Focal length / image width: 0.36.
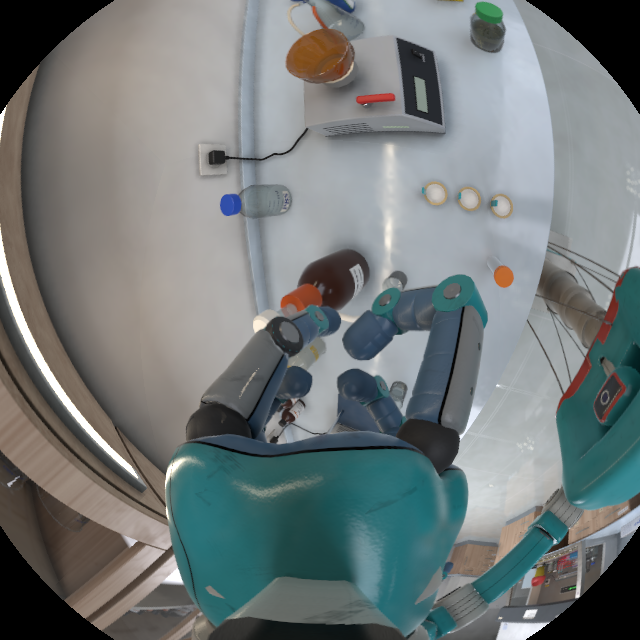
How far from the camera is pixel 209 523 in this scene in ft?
0.08

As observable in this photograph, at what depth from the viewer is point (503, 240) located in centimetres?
33.4

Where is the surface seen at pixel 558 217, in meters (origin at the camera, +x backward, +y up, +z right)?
(-0.665, 0.560, 1.304)

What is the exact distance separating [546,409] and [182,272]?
2.37m

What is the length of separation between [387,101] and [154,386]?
0.75m

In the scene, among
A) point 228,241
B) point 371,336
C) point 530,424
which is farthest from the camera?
point 530,424

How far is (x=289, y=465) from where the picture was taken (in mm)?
30

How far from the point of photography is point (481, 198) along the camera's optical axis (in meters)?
0.32

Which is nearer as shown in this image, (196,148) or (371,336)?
(371,336)

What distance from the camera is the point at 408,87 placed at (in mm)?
221

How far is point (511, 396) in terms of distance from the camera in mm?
1241

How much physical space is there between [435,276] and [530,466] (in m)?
2.69

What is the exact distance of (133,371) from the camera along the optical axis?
0.39 m

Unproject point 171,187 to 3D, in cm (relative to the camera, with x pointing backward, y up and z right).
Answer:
(-36.8, 29.0, -32.4)

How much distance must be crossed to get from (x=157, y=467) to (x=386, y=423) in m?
0.71

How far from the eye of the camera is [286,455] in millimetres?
33

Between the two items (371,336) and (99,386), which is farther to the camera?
(99,386)

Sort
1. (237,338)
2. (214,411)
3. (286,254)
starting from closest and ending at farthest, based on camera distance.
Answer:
(214,411) < (286,254) < (237,338)

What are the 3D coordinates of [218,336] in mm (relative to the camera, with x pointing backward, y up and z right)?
(-609, -47, -289)

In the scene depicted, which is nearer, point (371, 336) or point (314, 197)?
point (371, 336)

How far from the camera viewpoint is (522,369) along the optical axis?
1130 mm

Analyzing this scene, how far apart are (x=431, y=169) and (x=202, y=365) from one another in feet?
2.39

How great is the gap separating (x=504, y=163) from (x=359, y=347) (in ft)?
1.61
